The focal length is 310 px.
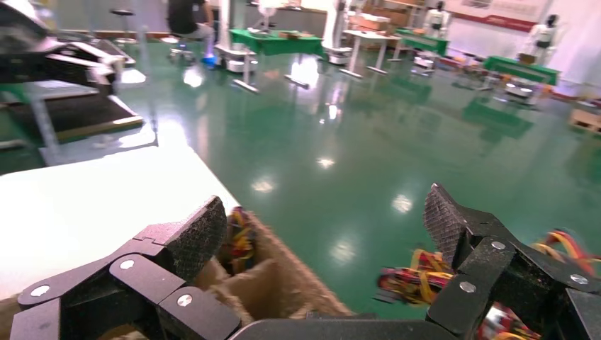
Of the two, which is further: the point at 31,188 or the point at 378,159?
the point at 378,159

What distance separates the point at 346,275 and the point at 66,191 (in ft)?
4.38

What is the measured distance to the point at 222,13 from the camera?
4153mm

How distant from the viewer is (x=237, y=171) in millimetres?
2418

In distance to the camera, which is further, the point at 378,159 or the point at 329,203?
the point at 378,159

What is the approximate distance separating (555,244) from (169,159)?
1070 mm

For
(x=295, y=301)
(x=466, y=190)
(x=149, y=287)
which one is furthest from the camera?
(x=466, y=190)

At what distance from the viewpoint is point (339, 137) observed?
312.7cm

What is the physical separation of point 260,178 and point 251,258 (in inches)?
73.60

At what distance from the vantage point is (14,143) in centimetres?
201.3

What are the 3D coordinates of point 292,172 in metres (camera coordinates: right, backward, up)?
(-0.085, -2.496, 0.010)

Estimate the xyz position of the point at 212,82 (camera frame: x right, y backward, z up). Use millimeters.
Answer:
(-1191, -4085, 1210)

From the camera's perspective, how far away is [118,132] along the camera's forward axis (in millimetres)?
1698

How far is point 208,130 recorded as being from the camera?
2.92 meters

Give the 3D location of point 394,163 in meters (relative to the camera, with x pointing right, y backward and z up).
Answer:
(0.835, -2.823, 0.096)

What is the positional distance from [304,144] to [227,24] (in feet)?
7.89

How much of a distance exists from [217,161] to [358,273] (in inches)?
56.13

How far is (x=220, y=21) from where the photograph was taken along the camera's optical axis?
13.835ft

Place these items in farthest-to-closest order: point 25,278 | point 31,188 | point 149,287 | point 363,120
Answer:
point 363,120, point 31,188, point 25,278, point 149,287

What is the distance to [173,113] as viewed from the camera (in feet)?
10.31

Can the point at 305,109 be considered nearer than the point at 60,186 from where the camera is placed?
No

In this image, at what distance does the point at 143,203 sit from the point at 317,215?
1.34 meters

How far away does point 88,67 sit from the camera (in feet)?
1.02
